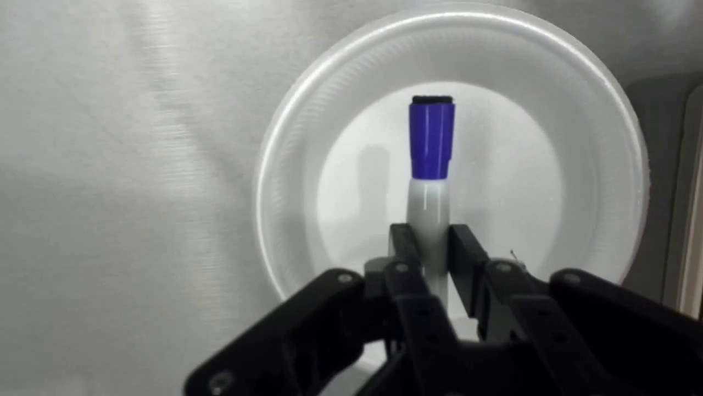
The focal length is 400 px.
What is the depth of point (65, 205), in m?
0.253
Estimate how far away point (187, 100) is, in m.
0.237
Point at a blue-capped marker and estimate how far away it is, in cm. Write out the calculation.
Location: (430, 108)
Edge pixels: (408, 201), (449, 202)
Size in the image = √((449 − 408)² + (202 − 201)²) = 41 px
Physical size ≈ 1.7 cm
Depth = focal length × physical size ÷ size in the image = 400 × 1.7 ÷ 41 = 16.6 cm
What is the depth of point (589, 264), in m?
0.256
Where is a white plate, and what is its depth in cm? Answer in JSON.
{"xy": [550, 180], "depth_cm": 25.1}
